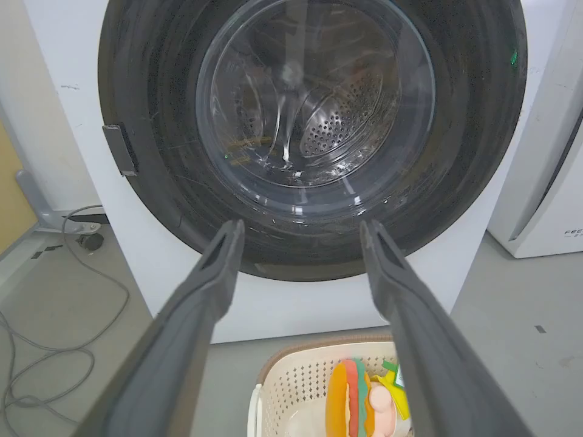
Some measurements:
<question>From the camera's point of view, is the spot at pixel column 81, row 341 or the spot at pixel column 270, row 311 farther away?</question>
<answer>The spot at pixel column 81, row 341</answer>
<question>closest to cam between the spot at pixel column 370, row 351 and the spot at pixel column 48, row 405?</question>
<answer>The spot at pixel column 370, row 351</answer>
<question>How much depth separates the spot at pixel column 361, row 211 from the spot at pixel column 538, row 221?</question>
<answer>26 cm</answer>
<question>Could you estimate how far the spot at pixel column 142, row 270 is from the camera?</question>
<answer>51 cm</answer>
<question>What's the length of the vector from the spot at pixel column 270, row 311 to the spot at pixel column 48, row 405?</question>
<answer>47 cm</answer>
